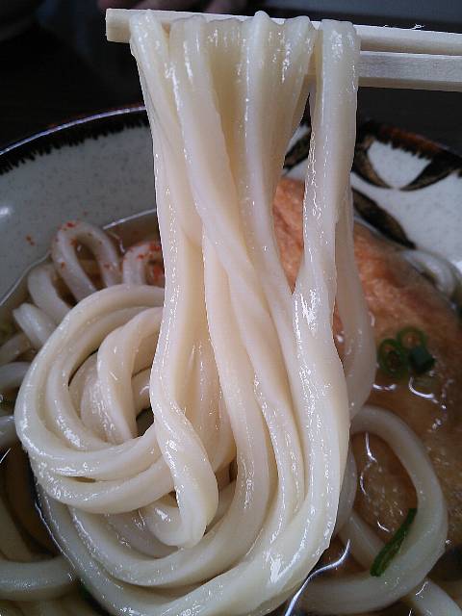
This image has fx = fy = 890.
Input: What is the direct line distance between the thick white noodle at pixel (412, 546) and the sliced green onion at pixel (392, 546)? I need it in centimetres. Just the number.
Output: 0.4
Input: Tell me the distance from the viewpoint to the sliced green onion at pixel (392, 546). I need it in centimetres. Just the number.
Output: 19.1
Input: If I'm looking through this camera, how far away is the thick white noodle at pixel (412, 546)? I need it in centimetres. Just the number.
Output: 19.0
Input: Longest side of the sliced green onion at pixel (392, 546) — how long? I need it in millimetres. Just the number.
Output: 17
